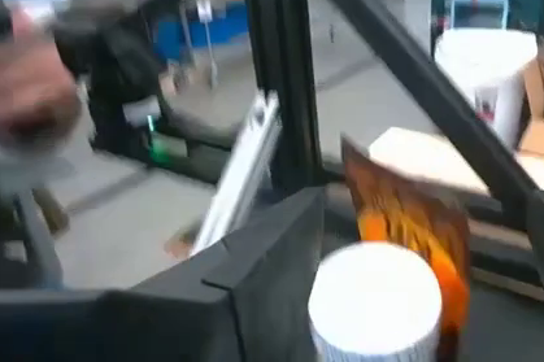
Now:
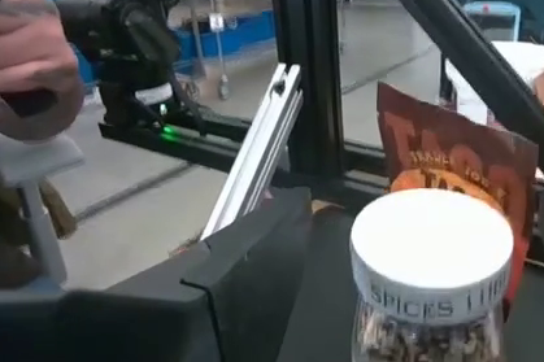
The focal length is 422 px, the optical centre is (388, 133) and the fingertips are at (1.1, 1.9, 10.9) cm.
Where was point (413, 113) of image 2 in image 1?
[372, 169]
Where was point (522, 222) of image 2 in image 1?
[462, 266]
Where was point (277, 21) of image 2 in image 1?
[254, 50]
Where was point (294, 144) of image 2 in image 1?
[275, 165]
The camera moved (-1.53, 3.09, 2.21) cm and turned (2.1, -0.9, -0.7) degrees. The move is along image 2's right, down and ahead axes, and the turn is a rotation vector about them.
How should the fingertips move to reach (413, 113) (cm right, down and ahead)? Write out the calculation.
In image 1: (372, 169)
Lens distortion: small
Without the rotation = (372, 169) rotated by (-2.1, 0.9, 0.7) degrees = (378, 184)
Disparity in y = 184 − 113 = 71 px
Pixels from centre = 184 − 133 = 51 px
Depth = (focal length × move down − pixels from centre × move ahead) ÷ disparity = (422 × 3.09 − 51 × 2.21) ÷ 71 = (1303.98 − 112.71) ÷ 71 = 1191.27 ÷ 71 = 16.8 cm
Right of the camera = (x − centre x) × depth ÷ focal length = (413 − 388) × 16.8 ÷ 422 = 1.0 cm
Down from the camera = (y − centre y) × depth ÷ focal length = (113 − 133) × 16.8 ÷ 422 = -0.8 cm
From the fingertips = (right, down, depth) − fingertips = (1.0, -0.8, 16.8) − (1.1, 1.9, 10.9) = (-0.1, -2.7, 5.9) cm
Between the fingers? no
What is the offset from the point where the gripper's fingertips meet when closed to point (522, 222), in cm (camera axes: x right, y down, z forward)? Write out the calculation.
In image 1: (462, 266)
Lens distortion: small
Without the rotation = (462, 266) rotated by (-2.1, 0.9, 0.7) degrees = (468, 285)
Disparity in y = 285 − 222 = 63 px
Pixels from centre = 285 − 133 = 152 px
Depth = (focal length × move down − pixels from centre × move ahead) ÷ disparity = (422 × 3.09 − 152 × 2.21) ÷ 63 = (1303.98 − 335.92) ÷ 63 = 968.06 ÷ 63 = 15.4 cm
Right of the camera = (x − centre x) × depth ÷ focal length = (522 − 388) × 15.4 ÷ 422 = 4.9 cm
Down from the camera = (y − centre y) × depth ÷ focal length = (222 − 133) × 15.4 ÷ 422 = 3.2 cm
From the fingertips = (right, down, depth) − fingertips = (4.9, 3.2, 15.4) − (1.1, 1.9, 10.9) = (3.8, 1.3, 4.5) cm
Between the fingers? no
